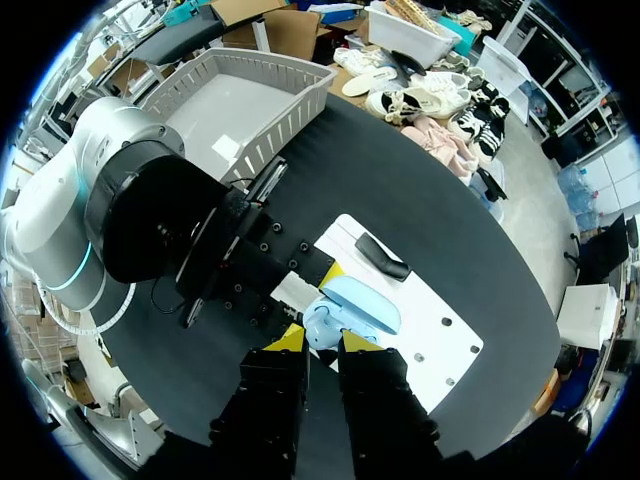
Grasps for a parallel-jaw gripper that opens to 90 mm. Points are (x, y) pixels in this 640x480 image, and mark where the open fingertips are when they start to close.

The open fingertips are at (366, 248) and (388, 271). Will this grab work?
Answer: No

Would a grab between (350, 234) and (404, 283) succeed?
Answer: Yes

